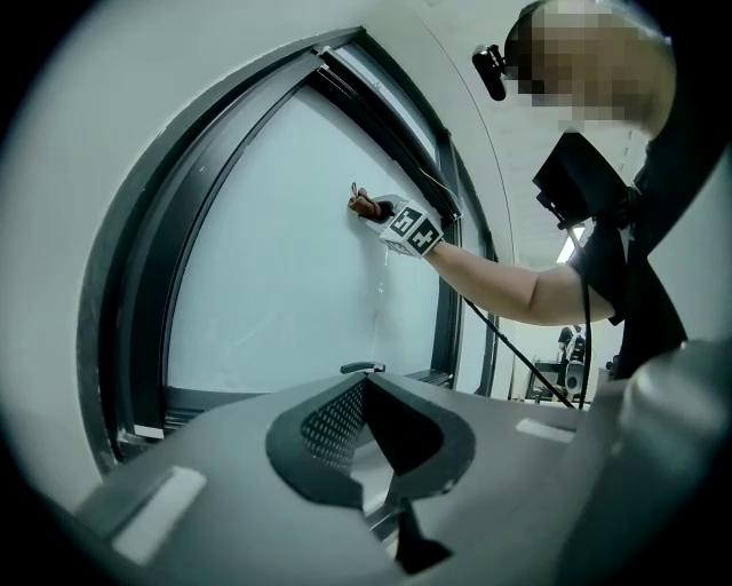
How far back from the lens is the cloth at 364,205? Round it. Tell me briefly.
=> The z-distance from the camera to the cloth at 364,205 is 0.36 m.
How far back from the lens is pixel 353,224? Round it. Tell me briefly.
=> The z-distance from the camera to pixel 353,224 is 0.40 m.
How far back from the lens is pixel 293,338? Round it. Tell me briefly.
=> The z-distance from the camera to pixel 293,338 is 0.29 m.
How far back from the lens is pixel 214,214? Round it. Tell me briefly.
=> The z-distance from the camera to pixel 214,214 is 0.20 m.
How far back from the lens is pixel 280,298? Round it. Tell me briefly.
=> The z-distance from the camera to pixel 280,298 is 0.28 m.
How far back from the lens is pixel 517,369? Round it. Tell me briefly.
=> The z-distance from the camera to pixel 517,369 is 2.26 m.
